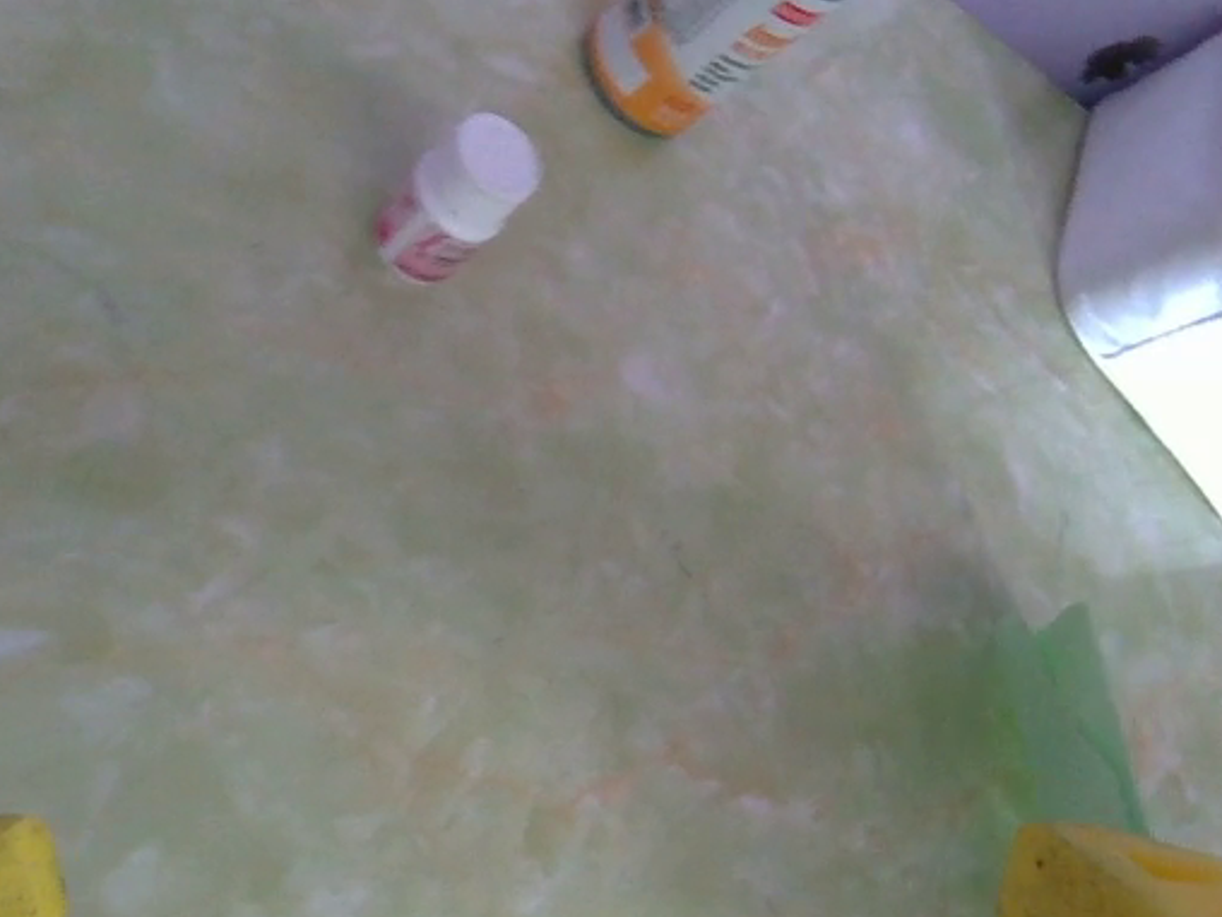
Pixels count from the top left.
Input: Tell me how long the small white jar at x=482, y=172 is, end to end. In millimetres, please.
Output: ~55 mm
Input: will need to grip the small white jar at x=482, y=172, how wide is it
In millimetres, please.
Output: ~29 mm
